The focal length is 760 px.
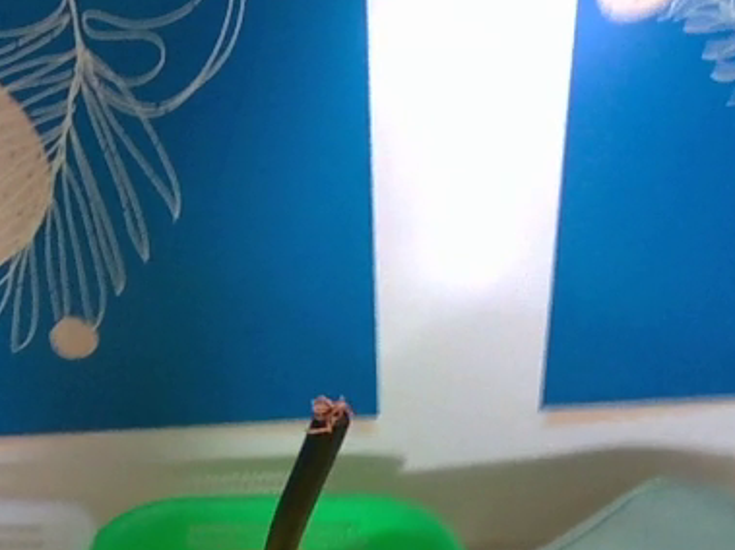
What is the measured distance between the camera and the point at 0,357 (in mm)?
552

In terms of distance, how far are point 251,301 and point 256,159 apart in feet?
0.345

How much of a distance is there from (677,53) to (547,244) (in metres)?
0.139

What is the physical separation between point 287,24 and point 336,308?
19.8 centimetres

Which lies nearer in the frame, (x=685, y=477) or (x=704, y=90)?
(x=704, y=90)

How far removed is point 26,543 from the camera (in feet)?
1.770

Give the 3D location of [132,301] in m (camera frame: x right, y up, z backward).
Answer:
(-0.172, -0.019, -0.541)

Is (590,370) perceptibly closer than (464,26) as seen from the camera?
No

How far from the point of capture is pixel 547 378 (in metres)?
0.595

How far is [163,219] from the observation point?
518 millimetres

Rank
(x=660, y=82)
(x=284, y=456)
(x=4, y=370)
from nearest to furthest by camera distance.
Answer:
(x=660, y=82)
(x=4, y=370)
(x=284, y=456)

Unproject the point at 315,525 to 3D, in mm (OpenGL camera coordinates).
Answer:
(-39, -186, -554)

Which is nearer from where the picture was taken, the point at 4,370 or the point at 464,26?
the point at 464,26

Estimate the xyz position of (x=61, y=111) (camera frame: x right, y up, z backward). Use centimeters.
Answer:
(-19.9, 10.7, -48.0)

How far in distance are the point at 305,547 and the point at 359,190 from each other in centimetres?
26.6

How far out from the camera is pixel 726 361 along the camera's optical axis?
0.600 metres

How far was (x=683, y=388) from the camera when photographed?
60.8cm

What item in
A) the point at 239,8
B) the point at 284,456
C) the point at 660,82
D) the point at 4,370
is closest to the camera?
the point at 239,8

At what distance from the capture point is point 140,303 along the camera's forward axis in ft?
1.780

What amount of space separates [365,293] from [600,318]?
171 millimetres

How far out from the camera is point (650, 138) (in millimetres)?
522

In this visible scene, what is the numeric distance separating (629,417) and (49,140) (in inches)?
18.74

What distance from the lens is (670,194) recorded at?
0.540 metres
